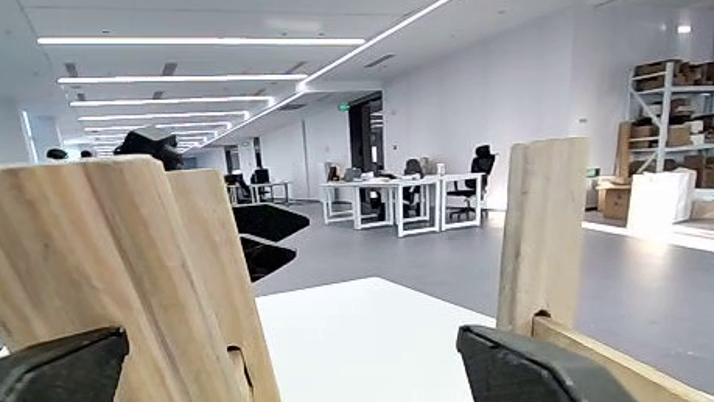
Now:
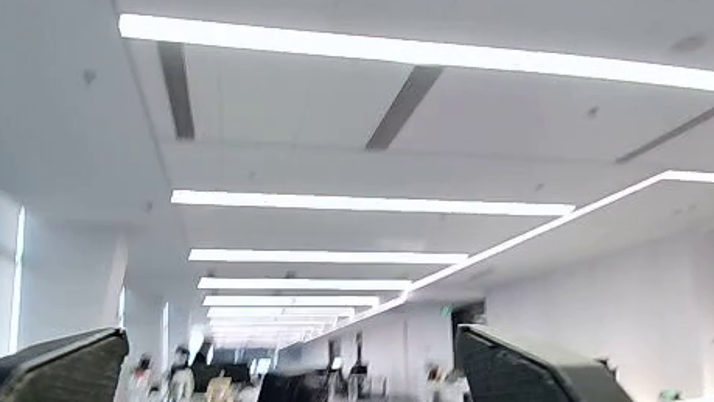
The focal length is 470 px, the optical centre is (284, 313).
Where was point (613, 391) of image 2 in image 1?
on the gripper
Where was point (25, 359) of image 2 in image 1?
on the gripper
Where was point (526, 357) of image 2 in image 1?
on the gripper
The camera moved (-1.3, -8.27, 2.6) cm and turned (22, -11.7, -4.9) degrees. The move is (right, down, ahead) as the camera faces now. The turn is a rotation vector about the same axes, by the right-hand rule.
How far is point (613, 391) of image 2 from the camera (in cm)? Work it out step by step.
In image 1: it moves with the camera, so can't triangulate
Depth ≈ 6.5 cm
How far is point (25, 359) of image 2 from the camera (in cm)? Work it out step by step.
In image 1: it moves with the camera, so can't triangulate
Depth ≈ 7.3 cm
